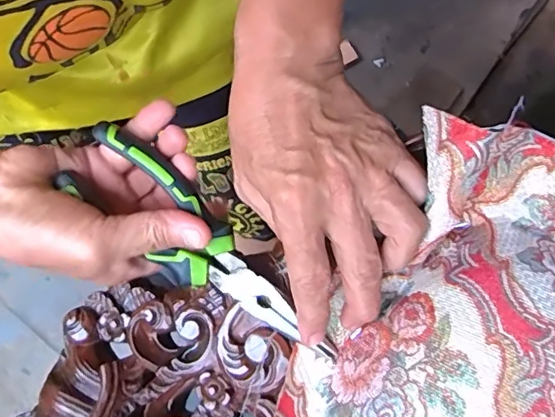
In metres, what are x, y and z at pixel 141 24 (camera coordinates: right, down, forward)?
(-0.107, -0.144, 0.395)

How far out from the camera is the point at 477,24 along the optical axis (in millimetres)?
1275

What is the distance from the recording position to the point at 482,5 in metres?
1.284

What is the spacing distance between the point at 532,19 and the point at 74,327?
51.48 inches

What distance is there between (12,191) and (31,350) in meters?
0.912

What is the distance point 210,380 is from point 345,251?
13.3 cm

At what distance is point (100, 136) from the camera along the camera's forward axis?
29.6 cm

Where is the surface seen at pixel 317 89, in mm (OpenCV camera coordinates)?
(22, -64, 272)

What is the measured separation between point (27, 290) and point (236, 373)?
36.21 inches

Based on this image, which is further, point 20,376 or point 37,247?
point 20,376

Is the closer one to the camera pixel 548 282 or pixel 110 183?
pixel 548 282

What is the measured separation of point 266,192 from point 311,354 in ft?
0.367

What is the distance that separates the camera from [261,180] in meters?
0.270

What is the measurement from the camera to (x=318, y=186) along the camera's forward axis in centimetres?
26.0

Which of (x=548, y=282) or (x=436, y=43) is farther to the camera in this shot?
(x=436, y=43)

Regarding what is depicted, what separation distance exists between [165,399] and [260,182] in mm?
166

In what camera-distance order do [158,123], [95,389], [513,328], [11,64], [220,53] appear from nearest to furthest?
[513,328], [11,64], [158,123], [95,389], [220,53]

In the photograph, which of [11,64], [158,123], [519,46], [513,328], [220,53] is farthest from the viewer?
[519,46]

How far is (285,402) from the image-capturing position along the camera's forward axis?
30.4cm

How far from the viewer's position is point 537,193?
27.9cm

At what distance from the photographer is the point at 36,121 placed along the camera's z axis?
44.2 centimetres

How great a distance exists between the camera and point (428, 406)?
24.8cm

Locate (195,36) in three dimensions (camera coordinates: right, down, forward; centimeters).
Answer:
(-7.0, -14.6, 42.9)
